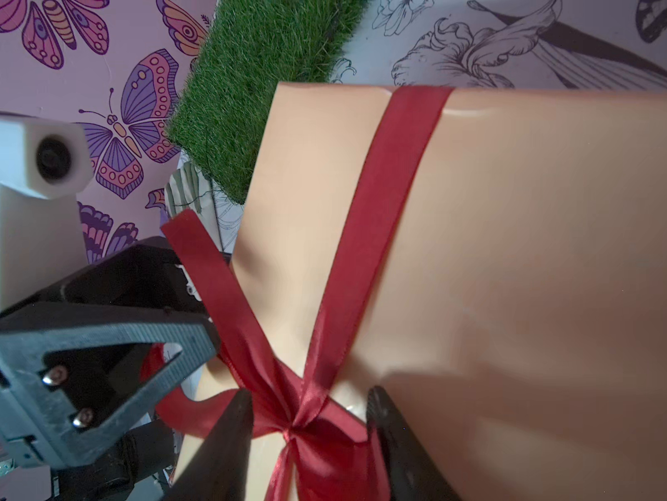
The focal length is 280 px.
The Euclidean distance from the surface at column 501, row 154 to the surface at column 317, row 117 measures 7 centimeters.
The distance between the lens and the surface at column 424, row 191 is 9 centimeters.
As the crow flies, the surface at column 440, row 183 to the surface at column 505, row 357 is 5 centimeters.
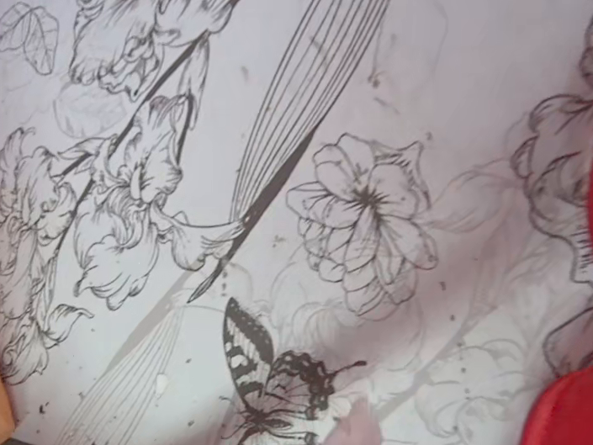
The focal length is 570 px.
The Euclidean distance from the surface at column 472, row 87 to the surface at column 380, row 77 measures 3 centimeters.
The distance between the lens and the surface at column 299, row 34 is 24 centimeters.
As the crow flies, the surface at column 41, row 358 to the surface at column 455, row 297 is 22 centimeters.
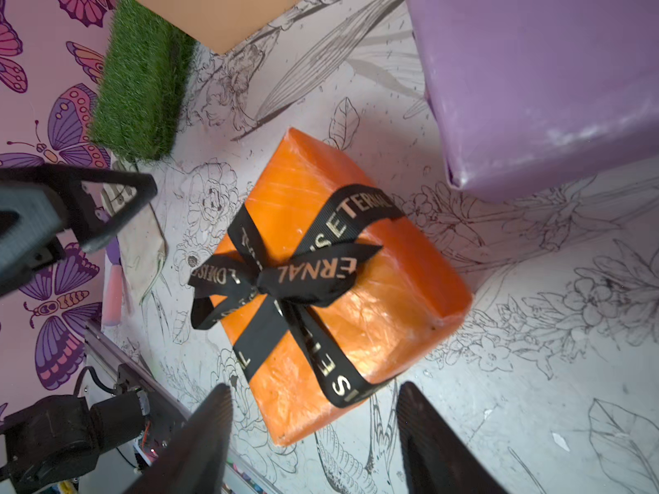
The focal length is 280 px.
The Euclidean distance from the surface at column 219, row 330 to the surface at column 538, row 305 measures 31 centimeters.
The distance between the lens and the surface at column 538, row 305 is 17 centimeters.
As the crow flies, the surface at column 632, row 165 to the surface at column 547, row 235 is 5 centimeters.
